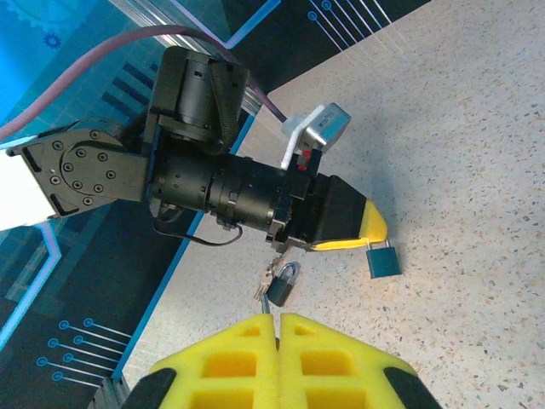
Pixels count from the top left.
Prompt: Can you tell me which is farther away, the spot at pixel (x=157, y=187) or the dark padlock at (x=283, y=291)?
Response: The more distant is the dark padlock at (x=283, y=291).

